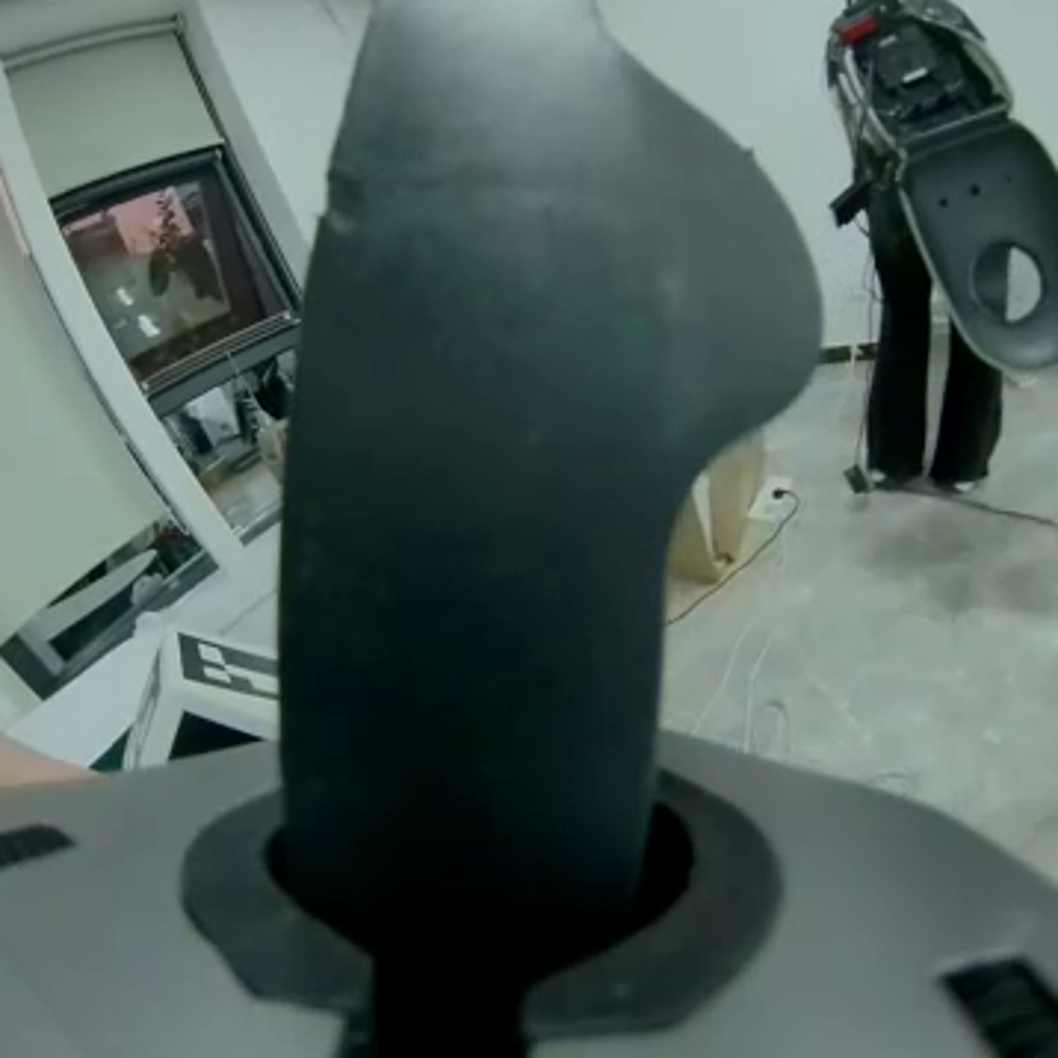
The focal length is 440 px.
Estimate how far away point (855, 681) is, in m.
0.71
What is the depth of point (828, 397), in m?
1.60
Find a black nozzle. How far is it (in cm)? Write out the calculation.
Pixel: (492, 492)
Endpoints: (299, 373), (713, 458)
Apparent size = √((713 - 299)² + (458 - 373)²) = 423 px
Actual size ≈ 5.5 cm
Depth = focal length · actual size / apparent size = 440 · 5.5 / 423 = 5.7 cm
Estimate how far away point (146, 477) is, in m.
1.26
